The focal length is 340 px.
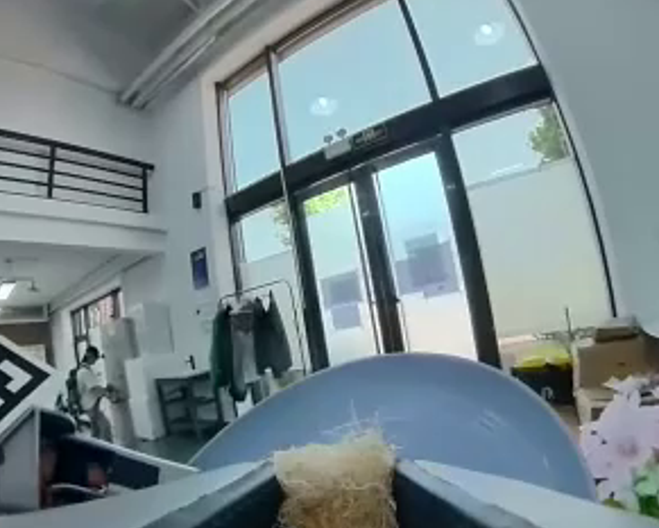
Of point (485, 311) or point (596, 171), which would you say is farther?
point (485, 311)

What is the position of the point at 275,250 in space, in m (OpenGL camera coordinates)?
(-0.573, 0.147, -3.573)

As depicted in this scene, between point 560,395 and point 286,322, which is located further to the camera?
point 286,322

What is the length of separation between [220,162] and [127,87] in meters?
2.015

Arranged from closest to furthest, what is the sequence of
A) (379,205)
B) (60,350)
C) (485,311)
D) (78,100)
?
(485,311) < (379,205) < (78,100) < (60,350)

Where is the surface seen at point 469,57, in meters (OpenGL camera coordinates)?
(1.214, 1.826, -2.654)

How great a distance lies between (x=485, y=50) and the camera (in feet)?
8.466

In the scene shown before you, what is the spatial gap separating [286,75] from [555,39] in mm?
2798

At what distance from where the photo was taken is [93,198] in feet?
12.418

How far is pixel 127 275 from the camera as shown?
4743 mm

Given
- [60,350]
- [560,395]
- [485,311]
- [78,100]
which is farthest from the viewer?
[60,350]

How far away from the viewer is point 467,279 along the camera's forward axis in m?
2.531

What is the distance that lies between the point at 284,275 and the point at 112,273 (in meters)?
3.276

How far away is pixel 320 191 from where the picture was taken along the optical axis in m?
3.345

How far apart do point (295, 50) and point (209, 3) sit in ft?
4.758

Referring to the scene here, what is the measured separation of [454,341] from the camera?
2557 mm

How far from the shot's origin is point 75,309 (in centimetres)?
579.4

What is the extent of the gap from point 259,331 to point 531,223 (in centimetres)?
248.9

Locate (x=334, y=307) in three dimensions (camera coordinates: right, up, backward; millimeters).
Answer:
(41, -403, -3172)

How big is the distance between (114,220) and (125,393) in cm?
219.6

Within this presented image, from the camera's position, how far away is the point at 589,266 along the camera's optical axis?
2.074 metres

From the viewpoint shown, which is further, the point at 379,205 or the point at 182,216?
the point at 182,216

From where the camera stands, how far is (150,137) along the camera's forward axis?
4.602m
